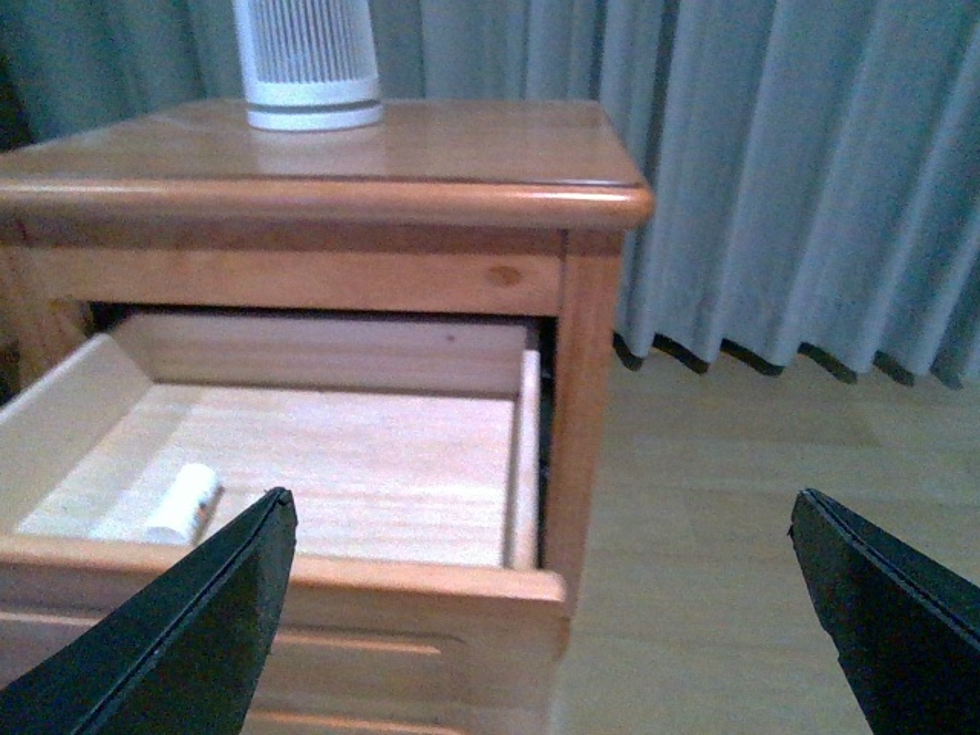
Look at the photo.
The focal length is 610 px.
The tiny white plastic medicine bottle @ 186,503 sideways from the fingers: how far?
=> 19.0 cm left
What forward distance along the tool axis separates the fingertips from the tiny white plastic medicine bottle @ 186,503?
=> about 19.8 cm
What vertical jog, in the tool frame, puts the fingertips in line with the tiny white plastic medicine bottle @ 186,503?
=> 17.7 cm down
